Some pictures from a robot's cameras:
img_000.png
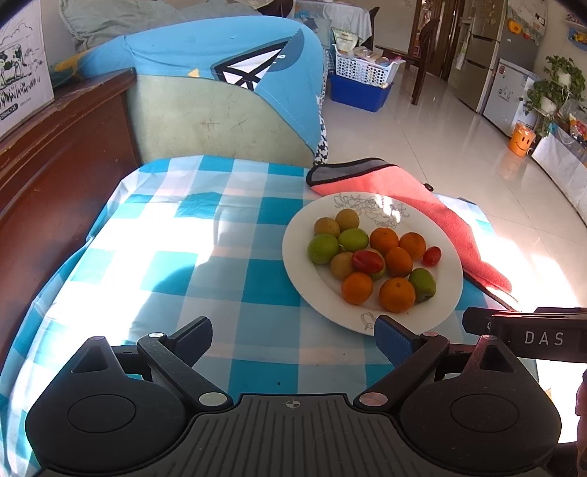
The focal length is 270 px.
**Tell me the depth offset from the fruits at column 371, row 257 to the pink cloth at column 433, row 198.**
10.4 cm

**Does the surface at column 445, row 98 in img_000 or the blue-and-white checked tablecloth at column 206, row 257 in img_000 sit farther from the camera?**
the surface at column 445, row 98 in img_000

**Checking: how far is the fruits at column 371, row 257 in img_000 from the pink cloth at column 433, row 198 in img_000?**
18.2 cm

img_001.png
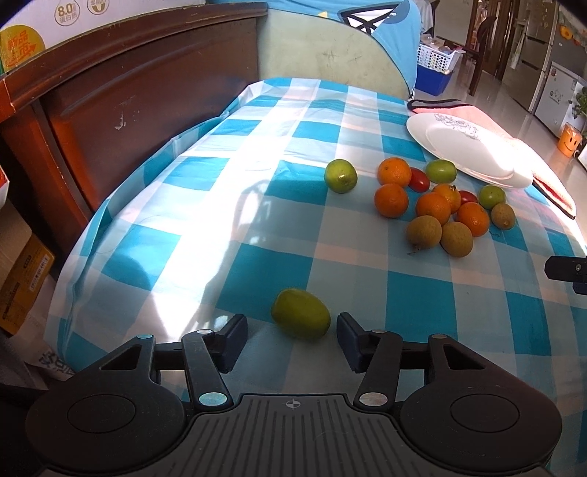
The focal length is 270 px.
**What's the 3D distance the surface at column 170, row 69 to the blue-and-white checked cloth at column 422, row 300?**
33.7 cm

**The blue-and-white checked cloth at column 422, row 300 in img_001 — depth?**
18.0 cm

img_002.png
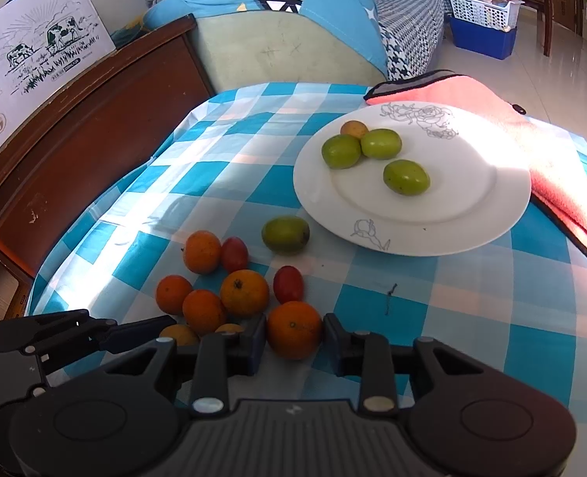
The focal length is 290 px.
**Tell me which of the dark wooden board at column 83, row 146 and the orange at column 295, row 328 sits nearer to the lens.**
the orange

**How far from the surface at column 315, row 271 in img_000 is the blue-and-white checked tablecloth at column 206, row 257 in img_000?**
11.9 cm

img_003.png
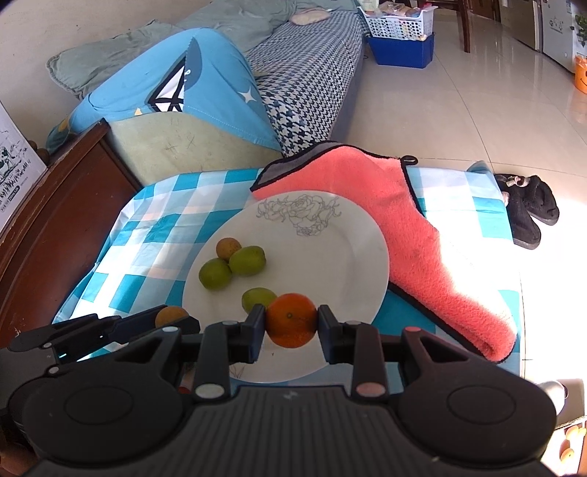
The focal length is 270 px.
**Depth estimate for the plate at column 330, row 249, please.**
25.3 cm

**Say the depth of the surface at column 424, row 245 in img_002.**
16.7 cm

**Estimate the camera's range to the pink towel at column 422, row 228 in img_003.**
20.7 cm

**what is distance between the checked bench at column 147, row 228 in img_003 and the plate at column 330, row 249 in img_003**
32.0 cm

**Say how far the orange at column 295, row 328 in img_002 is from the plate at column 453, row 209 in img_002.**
14.4 cm

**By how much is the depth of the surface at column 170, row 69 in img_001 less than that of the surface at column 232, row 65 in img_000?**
7.8 cm

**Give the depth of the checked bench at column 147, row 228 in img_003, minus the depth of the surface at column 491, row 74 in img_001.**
-230.8 cm

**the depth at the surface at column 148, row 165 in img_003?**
46.8 cm

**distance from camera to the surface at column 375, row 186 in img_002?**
22.4 cm

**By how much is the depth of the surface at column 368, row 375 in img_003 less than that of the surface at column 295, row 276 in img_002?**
11.6 cm

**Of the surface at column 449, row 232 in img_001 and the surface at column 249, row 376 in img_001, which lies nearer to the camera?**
the surface at column 249, row 376 in img_001

